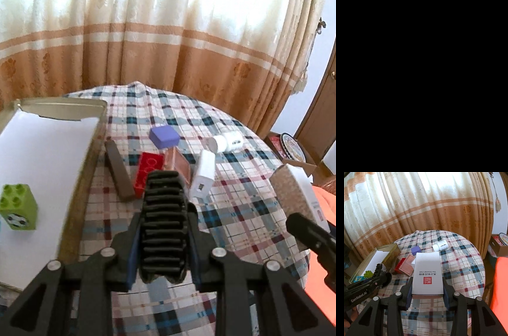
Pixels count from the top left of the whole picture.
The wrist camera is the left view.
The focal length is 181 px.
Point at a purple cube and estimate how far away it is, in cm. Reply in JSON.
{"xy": [164, 137], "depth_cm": 27.8}
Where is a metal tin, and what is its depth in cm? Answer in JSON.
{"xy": [97, 125], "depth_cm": 21.4}
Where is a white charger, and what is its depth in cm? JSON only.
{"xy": [202, 174], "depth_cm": 20.6}
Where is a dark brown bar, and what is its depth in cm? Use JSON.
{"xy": [118, 174], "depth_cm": 20.6}
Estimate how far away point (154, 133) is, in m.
0.280
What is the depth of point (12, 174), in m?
0.181
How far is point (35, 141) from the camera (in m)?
0.230
